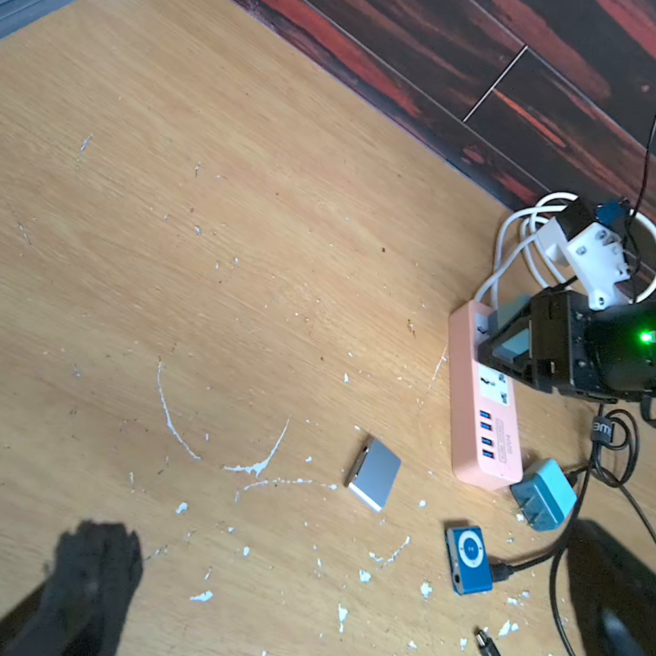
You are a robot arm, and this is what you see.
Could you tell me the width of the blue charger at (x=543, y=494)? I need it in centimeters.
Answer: about 4.6 centimeters
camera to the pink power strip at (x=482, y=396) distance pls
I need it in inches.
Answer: about 14.9 inches
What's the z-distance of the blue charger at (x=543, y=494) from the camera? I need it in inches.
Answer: about 14.2 inches
